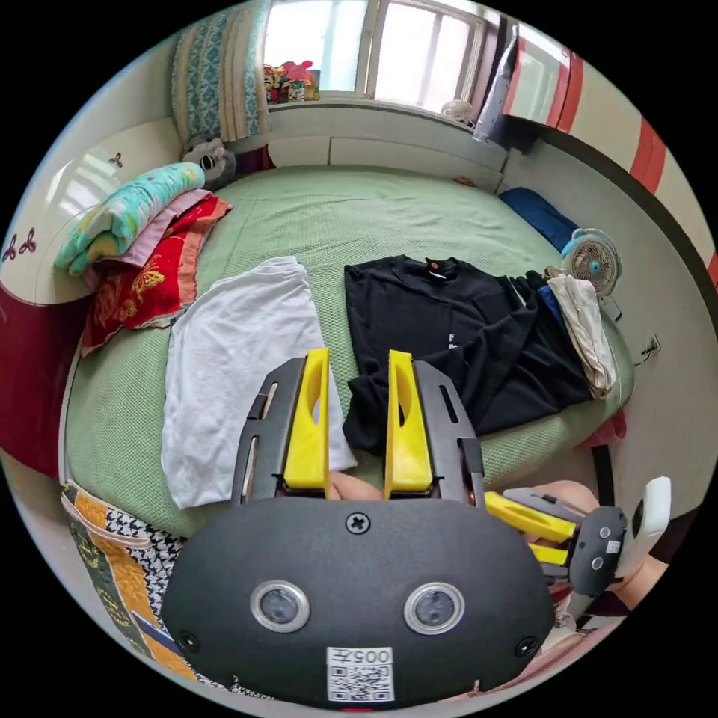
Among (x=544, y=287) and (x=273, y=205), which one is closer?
(x=544, y=287)

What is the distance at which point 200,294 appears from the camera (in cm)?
41.8

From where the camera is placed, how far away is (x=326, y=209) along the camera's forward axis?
643mm

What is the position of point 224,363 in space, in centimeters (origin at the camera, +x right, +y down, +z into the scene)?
(-22.4, 0.3, 29.7)

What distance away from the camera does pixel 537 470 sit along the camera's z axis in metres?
0.33

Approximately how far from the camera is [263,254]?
49.8cm

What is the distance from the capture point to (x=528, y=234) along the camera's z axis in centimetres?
81.4

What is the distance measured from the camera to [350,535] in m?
0.04

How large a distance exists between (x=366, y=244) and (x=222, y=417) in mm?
536

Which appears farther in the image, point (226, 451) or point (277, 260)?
point (277, 260)

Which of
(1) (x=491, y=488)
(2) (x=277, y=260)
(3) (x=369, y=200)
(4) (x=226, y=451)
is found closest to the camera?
(4) (x=226, y=451)

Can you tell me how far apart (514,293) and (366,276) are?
1.365 feet

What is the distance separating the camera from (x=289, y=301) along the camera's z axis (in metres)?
0.35

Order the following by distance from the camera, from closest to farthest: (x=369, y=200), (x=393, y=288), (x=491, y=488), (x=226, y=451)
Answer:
1. (x=226, y=451)
2. (x=491, y=488)
3. (x=393, y=288)
4. (x=369, y=200)

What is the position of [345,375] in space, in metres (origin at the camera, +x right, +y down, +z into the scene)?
(-0.029, 0.021, 0.351)

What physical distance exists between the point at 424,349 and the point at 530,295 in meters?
0.39

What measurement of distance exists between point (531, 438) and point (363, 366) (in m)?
0.38

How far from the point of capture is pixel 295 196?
0.70 meters

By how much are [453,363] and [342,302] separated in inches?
9.95

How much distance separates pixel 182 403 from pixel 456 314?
0.54 meters

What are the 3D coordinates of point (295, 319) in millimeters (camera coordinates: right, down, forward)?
(-113, -72, 341)

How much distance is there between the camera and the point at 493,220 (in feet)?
2.63

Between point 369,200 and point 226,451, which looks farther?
point 369,200
